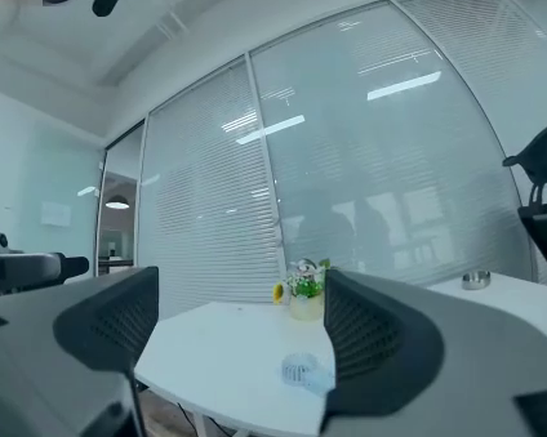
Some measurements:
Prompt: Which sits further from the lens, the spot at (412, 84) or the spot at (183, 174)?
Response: spot at (183, 174)

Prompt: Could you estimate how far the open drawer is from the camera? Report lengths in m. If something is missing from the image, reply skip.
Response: skip

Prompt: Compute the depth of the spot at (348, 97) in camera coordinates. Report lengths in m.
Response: 0.821

